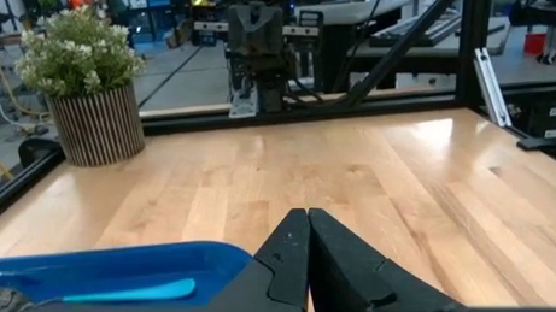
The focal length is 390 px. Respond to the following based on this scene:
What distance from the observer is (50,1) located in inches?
171.20

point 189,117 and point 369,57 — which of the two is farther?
point 369,57

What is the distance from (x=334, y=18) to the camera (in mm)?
1073

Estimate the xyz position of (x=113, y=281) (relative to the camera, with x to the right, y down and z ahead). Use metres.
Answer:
(-0.155, 0.119, 0.362)

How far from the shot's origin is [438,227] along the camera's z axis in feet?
1.316

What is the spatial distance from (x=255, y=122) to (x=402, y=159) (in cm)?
29.9

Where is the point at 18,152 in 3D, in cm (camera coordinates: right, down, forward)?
(-46.1, -0.7, 67.9)

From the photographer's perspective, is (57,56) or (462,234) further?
(57,56)

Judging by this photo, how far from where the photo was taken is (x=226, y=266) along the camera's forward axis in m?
0.356

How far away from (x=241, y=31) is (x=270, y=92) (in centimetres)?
22.5

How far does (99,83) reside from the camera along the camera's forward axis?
1.893ft

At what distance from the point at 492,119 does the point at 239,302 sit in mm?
705

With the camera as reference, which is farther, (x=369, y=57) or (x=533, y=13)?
(x=369, y=57)

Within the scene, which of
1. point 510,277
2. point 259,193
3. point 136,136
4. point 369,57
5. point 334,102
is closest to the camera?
point 510,277

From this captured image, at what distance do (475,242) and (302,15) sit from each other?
1.177 ft

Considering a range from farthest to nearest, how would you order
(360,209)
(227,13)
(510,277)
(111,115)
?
(111,115), (227,13), (360,209), (510,277)

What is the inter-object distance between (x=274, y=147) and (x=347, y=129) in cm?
14.2

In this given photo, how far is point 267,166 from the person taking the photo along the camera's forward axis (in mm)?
578

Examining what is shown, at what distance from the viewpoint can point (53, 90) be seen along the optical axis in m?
0.570

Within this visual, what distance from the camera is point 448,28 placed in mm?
896

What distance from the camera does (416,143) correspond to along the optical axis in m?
0.607

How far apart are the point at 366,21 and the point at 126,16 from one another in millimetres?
4456

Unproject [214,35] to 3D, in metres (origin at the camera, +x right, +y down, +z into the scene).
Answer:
(-0.091, -0.171, 0.555)
